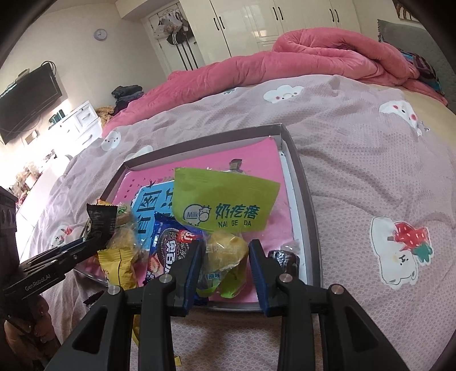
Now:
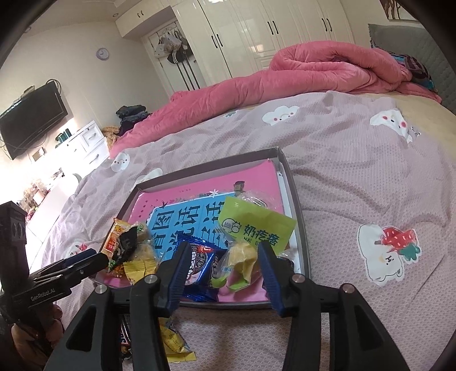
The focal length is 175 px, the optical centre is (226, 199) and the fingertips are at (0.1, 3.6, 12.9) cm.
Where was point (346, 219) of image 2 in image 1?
[358, 209]
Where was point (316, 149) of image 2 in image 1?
[323, 129]
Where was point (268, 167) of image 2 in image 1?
[269, 145]
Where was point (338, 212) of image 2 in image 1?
[349, 200]
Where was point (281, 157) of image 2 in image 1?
[285, 134]
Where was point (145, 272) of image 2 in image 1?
[120, 263]
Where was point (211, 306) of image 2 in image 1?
[203, 308]
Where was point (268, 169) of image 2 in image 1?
[269, 147]
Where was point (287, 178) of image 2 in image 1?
[292, 158]
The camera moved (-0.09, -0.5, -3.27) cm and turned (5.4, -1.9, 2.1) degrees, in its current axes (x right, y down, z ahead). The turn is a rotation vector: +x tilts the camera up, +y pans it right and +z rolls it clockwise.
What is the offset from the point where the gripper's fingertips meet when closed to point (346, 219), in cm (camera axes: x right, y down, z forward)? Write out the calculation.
Match in image 1: (358, 209)
Lens distortion: too large to triangulate
Estimated depth ≈ 16.6 cm
Right of the camera ≈ 13.8 cm
Down from the camera ≈ 2.3 cm
Offset = (right, down, depth) − fingertips = (13.8, 2.3, 16.6) − (0.1, 3.6, 12.9) = (13.7, -1.3, 3.7) cm
Between the fingers? no
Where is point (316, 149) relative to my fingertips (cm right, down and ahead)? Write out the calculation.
Match in image 1: (323, 129)
Lens distortion: too large to triangulate
Estimated depth ≈ 24.3 cm
Right of the camera ≈ 14.3 cm
Down from the camera ≈ -7.9 cm
Offset = (right, down, depth) − fingertips = (14.3, -7.9, 24.3) − (0.1, 3.6, 12.9) = (14.2, -11.5, 11.4) cm
Between the fingers? no
